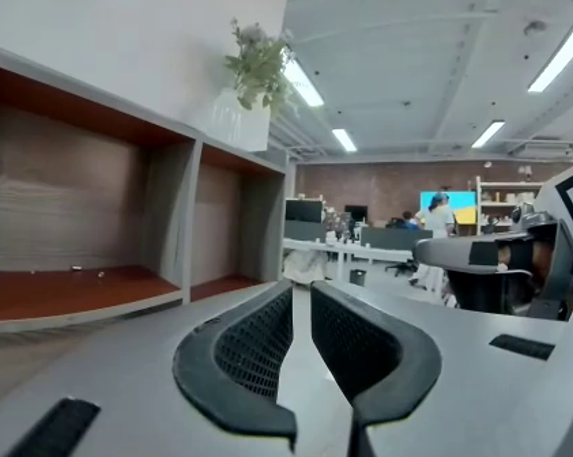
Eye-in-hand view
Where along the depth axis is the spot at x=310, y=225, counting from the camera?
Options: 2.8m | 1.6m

2.8m

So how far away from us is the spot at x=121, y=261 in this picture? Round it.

0.3m

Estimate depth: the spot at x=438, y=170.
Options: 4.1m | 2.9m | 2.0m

4.1m

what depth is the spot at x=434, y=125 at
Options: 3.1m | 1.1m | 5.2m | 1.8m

3.1m

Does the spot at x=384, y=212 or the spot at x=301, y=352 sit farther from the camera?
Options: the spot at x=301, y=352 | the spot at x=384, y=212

the spot at x=384, y=212

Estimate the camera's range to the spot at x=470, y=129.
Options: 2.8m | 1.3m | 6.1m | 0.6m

2.8m

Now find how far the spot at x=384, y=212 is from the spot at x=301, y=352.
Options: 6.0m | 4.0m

4.0m

